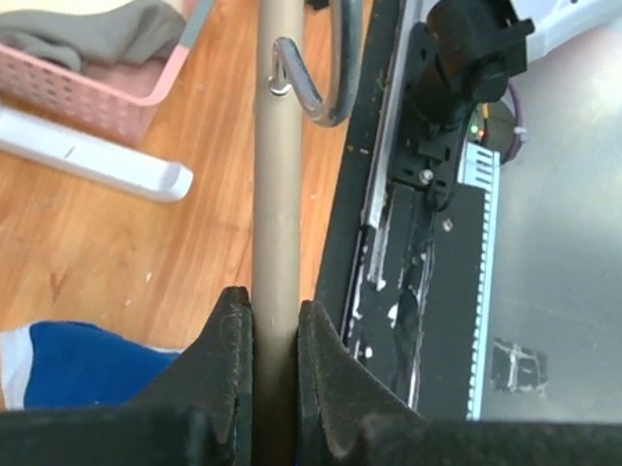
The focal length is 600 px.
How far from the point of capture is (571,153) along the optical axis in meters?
0.662

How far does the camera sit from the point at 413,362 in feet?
1.698

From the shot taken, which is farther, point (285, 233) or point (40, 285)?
point (40, 285)

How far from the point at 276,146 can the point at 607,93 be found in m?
0.707

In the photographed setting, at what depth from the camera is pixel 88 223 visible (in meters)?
0.475

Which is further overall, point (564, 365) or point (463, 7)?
point (564, 365)

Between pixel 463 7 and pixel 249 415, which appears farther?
pixel 463 7

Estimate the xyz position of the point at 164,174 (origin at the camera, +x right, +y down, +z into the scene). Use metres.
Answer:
(-0.120, -0.048, 0.486)

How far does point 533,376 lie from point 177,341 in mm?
320

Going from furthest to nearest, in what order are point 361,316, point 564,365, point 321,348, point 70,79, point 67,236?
point 564,365 → point 361,316 → point 67,236 → point 70,79 → point 321,348

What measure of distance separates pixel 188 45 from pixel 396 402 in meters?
0.431

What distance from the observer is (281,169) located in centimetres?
12.0

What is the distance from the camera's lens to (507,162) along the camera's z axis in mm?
630

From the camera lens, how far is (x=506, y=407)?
0.530 m

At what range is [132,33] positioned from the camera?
50.1 cm

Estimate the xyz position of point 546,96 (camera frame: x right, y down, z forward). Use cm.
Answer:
(26.3, -15.4, 68.3)

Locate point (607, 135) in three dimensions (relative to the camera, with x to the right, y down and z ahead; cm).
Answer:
(33.4, -11.1, 69.0)

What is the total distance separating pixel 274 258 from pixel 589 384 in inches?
21.06

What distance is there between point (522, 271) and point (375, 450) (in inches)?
23.06

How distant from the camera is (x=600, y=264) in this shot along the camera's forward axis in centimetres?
61.9

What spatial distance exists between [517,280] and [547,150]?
163mm

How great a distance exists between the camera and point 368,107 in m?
0.607

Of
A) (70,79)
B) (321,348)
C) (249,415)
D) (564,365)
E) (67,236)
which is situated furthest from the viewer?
(564,365)
